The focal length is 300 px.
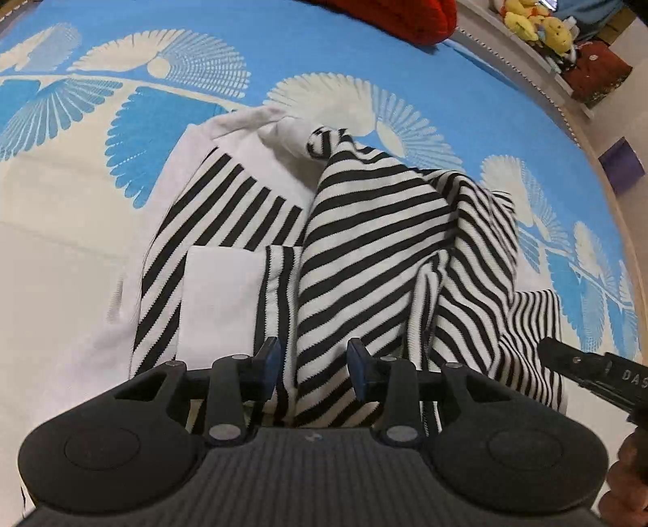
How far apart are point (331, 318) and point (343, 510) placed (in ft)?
0.457

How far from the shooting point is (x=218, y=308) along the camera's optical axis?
18.3 cm

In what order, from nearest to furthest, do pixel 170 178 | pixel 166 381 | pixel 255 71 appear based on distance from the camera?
pixel 166 381, pixel 170 178, pixel 255 71

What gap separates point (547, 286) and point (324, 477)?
433mm

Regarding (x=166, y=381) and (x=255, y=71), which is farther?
(x=255, y=71)

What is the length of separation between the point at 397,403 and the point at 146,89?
35.7cm

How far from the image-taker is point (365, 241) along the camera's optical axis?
0.675ft

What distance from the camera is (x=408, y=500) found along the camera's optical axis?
39 mm

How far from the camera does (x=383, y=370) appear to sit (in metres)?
0.102

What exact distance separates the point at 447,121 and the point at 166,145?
38.7cm

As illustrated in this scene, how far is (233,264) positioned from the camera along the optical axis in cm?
19.6

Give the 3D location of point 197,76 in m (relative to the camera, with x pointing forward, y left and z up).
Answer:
(0.272, 0.138, 0.223)

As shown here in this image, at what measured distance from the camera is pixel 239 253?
0.201 metres

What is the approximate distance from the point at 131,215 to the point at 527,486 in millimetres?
257

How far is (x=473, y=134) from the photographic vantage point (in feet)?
1.323

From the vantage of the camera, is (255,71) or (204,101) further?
(255,71)

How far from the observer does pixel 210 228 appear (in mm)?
207

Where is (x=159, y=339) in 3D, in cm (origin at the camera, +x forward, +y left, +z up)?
(16.4, 9.8, -4.2)

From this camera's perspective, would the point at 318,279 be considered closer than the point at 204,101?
Yes

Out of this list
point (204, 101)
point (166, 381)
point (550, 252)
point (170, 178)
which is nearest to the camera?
point (166, 381)

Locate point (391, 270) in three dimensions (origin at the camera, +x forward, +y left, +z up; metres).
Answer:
(0.208, -0.052, 0.000)

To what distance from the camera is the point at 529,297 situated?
0.938ft

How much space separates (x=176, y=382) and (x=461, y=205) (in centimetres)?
24.1
